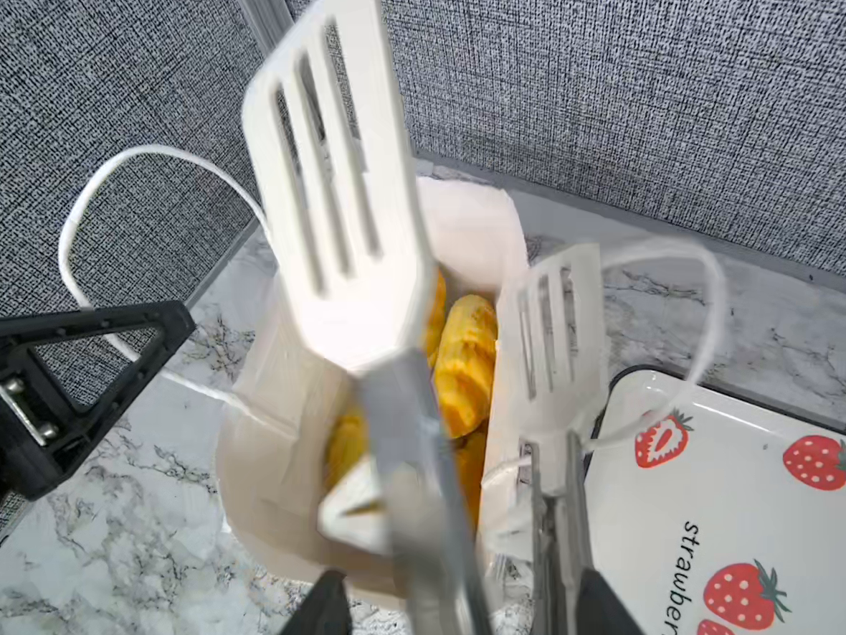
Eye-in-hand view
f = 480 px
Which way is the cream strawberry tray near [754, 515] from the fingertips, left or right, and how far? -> right 26.3 centimeters
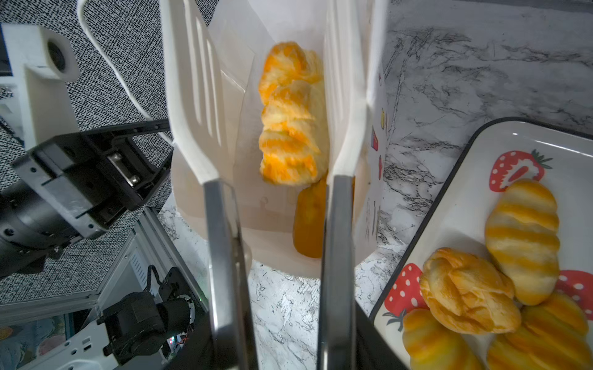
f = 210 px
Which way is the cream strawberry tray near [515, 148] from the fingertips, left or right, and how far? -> right 30.6 centimeters
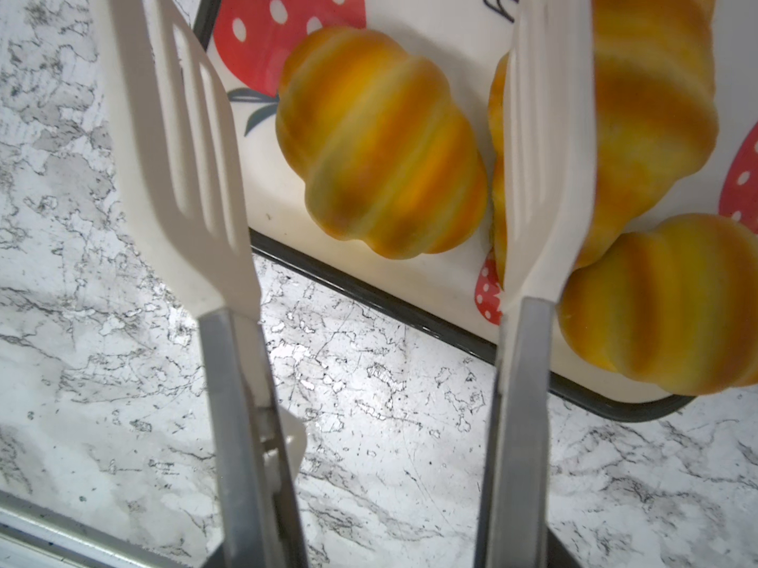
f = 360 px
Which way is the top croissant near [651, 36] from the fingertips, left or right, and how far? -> right 8.1 centimeters
